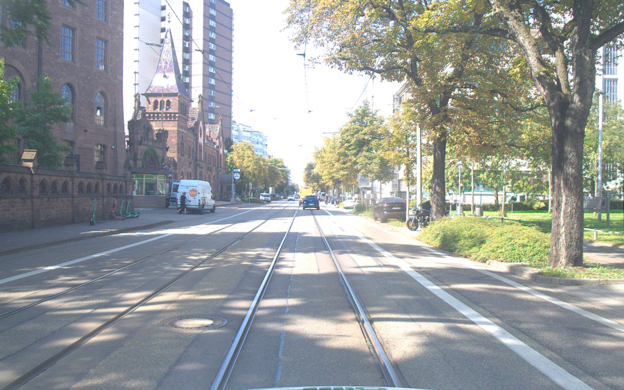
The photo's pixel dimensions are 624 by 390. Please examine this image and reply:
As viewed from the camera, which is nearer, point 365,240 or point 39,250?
point 39,250

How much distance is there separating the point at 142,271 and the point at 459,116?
14.7 metres

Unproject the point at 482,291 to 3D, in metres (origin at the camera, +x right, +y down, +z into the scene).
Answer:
(2.70, 1.55, 8.53)

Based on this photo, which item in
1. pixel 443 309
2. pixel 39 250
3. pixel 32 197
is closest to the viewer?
pixel 443 309

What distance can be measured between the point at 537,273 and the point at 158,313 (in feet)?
25.3

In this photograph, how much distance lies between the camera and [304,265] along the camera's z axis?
37.1ft

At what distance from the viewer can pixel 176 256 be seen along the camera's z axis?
12501mm

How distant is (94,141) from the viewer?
38518mm

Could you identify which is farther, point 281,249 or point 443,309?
point 281,249

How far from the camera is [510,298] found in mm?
7967

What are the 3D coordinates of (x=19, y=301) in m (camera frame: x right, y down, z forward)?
(-4.13, 1.45, 7.27)

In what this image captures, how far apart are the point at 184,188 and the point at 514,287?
34963 millimetres

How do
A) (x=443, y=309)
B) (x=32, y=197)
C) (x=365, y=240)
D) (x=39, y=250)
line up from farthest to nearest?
(x=32, y=197) → (x=365, y=240) → (x=39, y=250) → (x=443, y=309)

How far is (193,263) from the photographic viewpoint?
11309 mm

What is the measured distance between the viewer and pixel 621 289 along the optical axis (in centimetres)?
913

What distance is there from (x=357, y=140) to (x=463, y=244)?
34674 millimetres

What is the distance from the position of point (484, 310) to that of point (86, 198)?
71.9ft

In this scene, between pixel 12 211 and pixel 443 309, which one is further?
pixel 12 211

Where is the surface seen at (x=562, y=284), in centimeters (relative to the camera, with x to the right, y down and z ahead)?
(460, 166, 984)

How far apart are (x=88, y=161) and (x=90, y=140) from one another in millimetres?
1463

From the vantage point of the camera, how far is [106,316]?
6386 mm

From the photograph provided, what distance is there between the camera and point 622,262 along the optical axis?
12.0m

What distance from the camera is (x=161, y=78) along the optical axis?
59900mm
